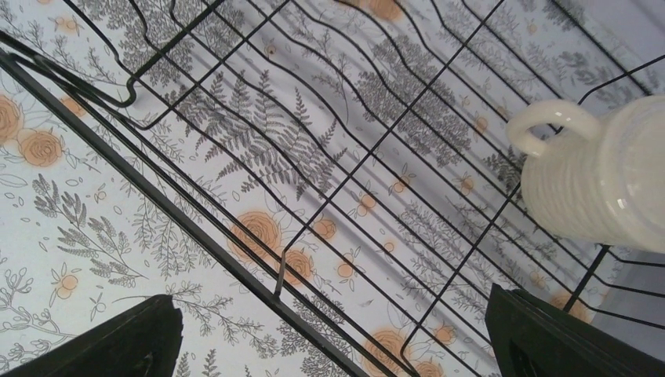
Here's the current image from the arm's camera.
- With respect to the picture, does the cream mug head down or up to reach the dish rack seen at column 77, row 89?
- up
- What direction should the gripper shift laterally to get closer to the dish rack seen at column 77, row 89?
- left
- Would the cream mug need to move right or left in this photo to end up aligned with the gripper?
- left
